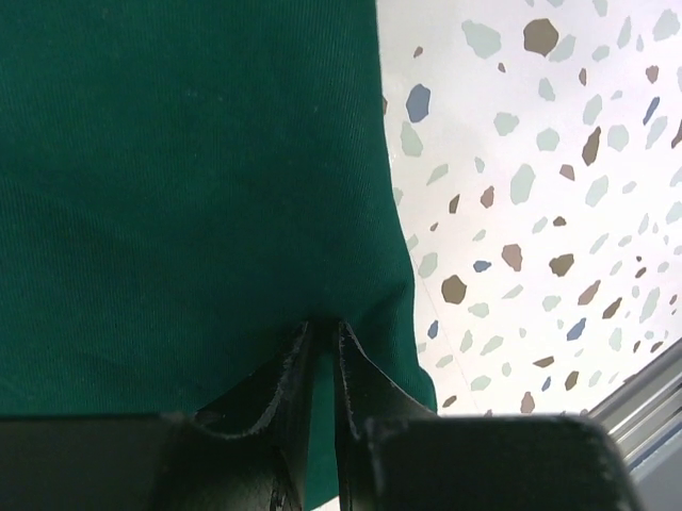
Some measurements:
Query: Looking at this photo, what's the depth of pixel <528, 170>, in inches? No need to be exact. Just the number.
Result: 9
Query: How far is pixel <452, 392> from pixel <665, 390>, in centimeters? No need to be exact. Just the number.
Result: 23
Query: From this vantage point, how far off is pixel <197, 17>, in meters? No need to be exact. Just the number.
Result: 0.12
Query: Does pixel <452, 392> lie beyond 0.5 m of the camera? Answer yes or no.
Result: No.
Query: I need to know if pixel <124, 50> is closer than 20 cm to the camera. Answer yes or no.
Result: Yes.
